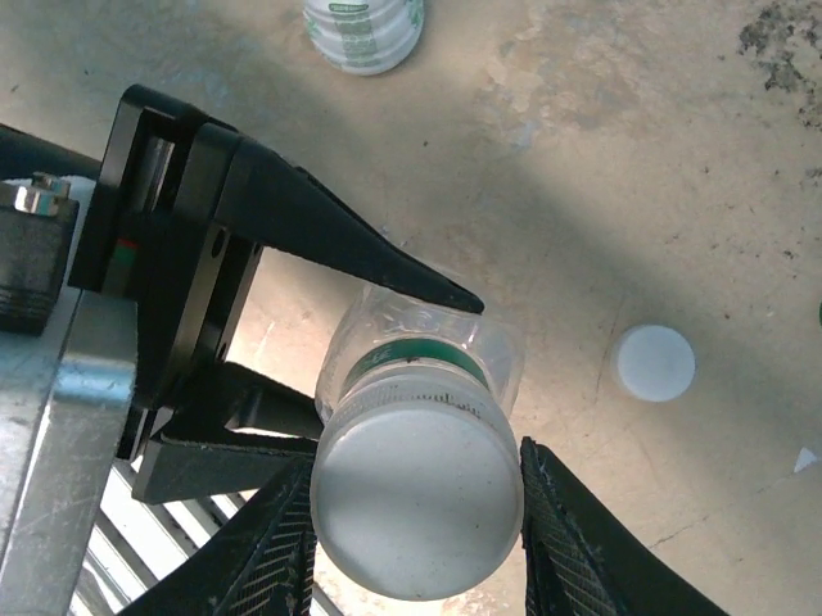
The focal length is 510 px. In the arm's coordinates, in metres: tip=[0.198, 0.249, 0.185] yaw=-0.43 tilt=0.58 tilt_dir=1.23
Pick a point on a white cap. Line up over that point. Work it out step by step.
White cap: at (419, 502)
Going straight down, the gripper lands at: (418, 476)
Offset right in the image ≈ 0.001 m
Offset up in the image ≈ -0.002 m
Image right, in the arm's axes = (cos(yaw), sin(yaw)) = (cos(-0.43), sin(-0.43)) = (0.909, -0.417)
Image up, in the arm's axes = (-sin(yaw), cos(yaw)) = (0.417, 0.909)
Move = offset right * image right + offset up * image up = 0.001 * (0.909, -0.417) + (-0.002) * (0.417, 0.909) = (0.000, -0.002) m
Target = tip + move = (0.198, 0.249) + (0.000, -0.002) = (0.198, 0.247) m
Distance to move = sqrt(0.000^2 + (-0.002)^2) = 0.002 m
Already lined up (within 0.02 m)? 0.002 < 0.02, so yes
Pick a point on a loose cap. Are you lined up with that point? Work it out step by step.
Loose cap: at (653, 362)
Going straight down, the gripper lands at: (418, 476)
Offset right in the image ≈ 0.109 m
Offset up in the image ≈ 0.018 m
Image right, in the arm's axes = (cos(yaw), sin(yaw)) = (cos(-0.43), sin(-0.43)) = (0.909, -0.417)
Image up, in the arm's axes = (-sin(yaw), cos(yaw)) = (0.417, 0.909)
Move = offset right * image right + offset up * image up = 0.109 * (0.909, -0.417) + 0.018 * (0.417, 0.909) = (0.107, -0.029) m
Target = tip + move = (0.198, 0.249) + (0.107, -0.029) = (0.305, 0.220) m
Distance to move = sqrt(0.107^2 + (-0.029)^2) = 0.111 m
Lined up (within 0.02 m)? 0.111 >= 0.02, so no
